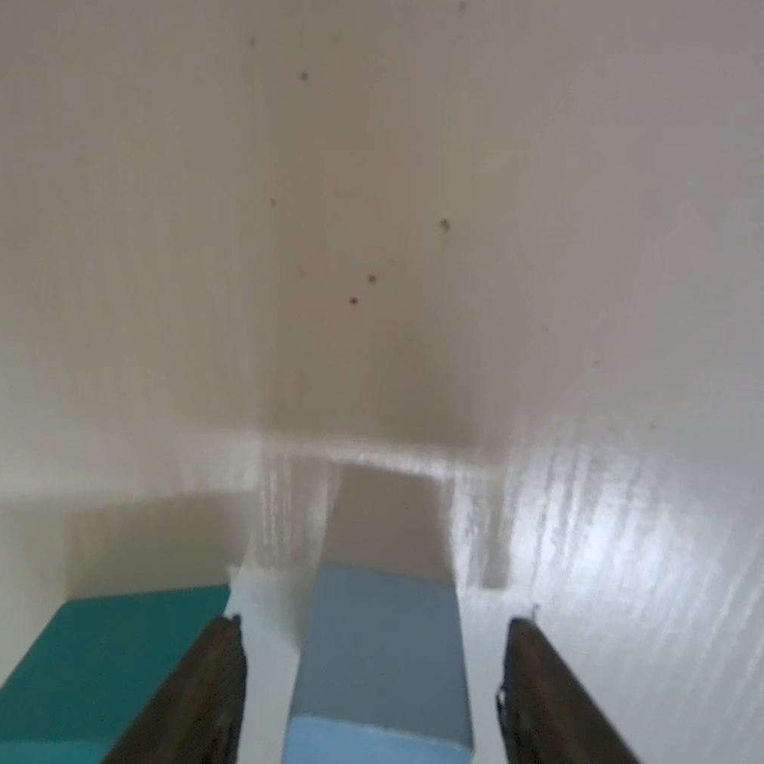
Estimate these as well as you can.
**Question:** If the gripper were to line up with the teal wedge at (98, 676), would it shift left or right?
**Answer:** Left.

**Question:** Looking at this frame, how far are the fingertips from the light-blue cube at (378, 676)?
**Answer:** Around 1.3 cm.

